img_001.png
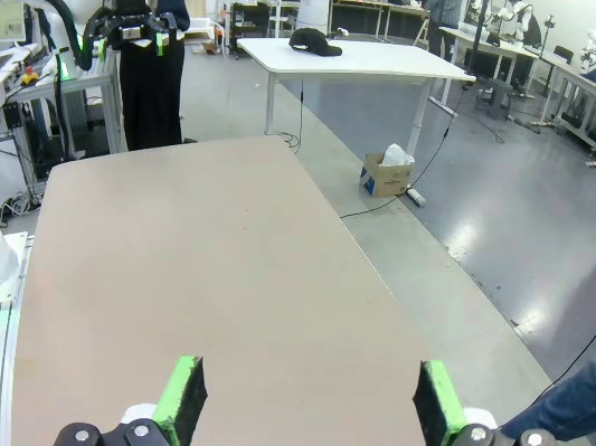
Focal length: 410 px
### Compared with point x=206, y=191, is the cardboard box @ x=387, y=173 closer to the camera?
No.

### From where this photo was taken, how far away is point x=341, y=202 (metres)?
The range from the camera to point x=341, y=202 is 2.57 metres.

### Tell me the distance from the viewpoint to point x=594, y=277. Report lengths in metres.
In this image, the depth of point x=594, y=277 is roughly 2.19 metres.

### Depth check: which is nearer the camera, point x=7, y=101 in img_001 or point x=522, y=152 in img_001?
For point x=7, y=101 in img_001 versus point x=522, y=152 in img_001, closer to the camera is point x=7, y=101 in img_001.

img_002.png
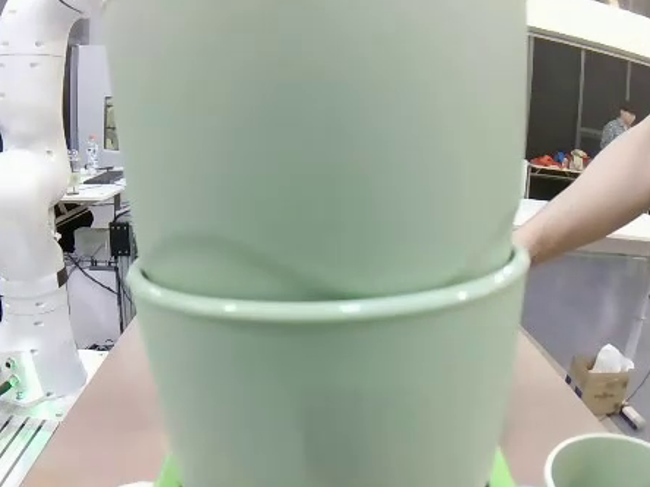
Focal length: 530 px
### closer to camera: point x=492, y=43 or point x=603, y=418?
Of point x=492, y=43 and point x=603, y=418, the one in front from the camera's view is point x=492, y=43.

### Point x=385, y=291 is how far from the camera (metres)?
Point x=385, y=291 appears at a camera distance of 0.07 metres.

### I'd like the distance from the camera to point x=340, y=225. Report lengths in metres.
From the lens, point x=340, y=225 is about 0.07 metres away.

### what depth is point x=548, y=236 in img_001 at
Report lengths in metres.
The z-distance from the camera to point x=548, y=236 in img_001 is 2.50 metres.

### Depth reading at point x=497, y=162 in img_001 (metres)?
Relative to the camera, point x=497, y=162 in img_001 sits at a depth of 3.35 metres.

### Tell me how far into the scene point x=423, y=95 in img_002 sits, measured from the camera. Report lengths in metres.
From the look of it, point x=423, y=95 in img_002 is 0.07 metres from the camera.

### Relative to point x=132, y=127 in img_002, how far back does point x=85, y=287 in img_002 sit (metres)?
With point x=132, y=127 in img_002 set to zero depth, point x=85, y=287 in img_002 sits at 2.24 metres.

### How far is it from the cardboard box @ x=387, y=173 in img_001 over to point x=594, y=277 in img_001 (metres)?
The distance separating the cardboard box @ x=387, y=173 in img_001 and point x=594, y=277 in img_001 is roughly 1.63 metres.

